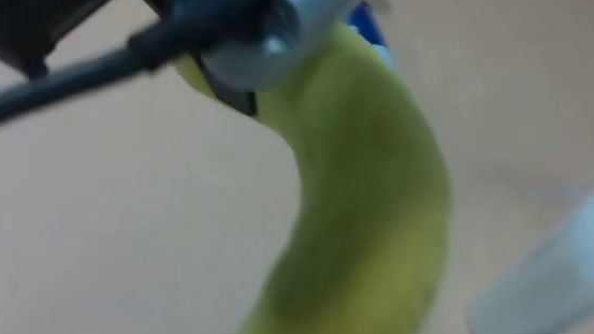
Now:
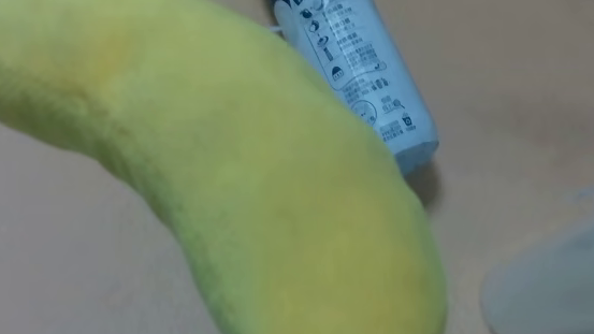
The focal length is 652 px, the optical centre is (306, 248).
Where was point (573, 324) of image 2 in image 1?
[537, 320]
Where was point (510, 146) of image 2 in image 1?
[502, 200]
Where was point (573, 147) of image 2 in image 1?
[550, 206]
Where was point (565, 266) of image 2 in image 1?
[534, 271]
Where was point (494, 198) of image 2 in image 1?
[486, 237]
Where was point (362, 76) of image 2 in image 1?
hidden
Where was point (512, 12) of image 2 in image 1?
[511, 101]
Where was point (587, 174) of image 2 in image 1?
[560, 228]
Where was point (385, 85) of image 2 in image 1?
hidden
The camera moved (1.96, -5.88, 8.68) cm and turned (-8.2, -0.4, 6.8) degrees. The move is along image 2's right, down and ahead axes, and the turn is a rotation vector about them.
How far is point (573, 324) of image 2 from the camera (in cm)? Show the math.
In image 1: (537, 320)
Lens distortion: small
Without the rotation = (537, 320) rotated by (8.2, 0.4, -6.8) degrees = (543, 199)
Shift in y = 199 - 324 = -125 px
Pixels from centre = 199 - 248 = -49 px
Depth = (focal length × move down - pixels from centre × move ahead) / shift = (652 × (-5.88) - (-49) × 8.68) / (-125) = (-3833.76 - (-425.32)) / (-125) = -3408.44 / (-125) = 27.3 cm
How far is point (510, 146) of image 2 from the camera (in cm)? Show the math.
In image 1: (502, 200)
Lens distortion: small
Without the rotation = (502, 200) rotated by (8.2, 0.4, -6.8) degrees = (499, 81)
Shift in y = 81 - 146 = -65 px
Pixels from centre = 81 - 248 = -167 px
Depth = (focal length × move down - pixels from centre × move ahead) / shift = (652 × (-5.88) - (-167) × 8.68) / (-65) = (-3833.76 - (-1449.56)) / (-65) = -2384.2 / (-65) = 36.7 cm
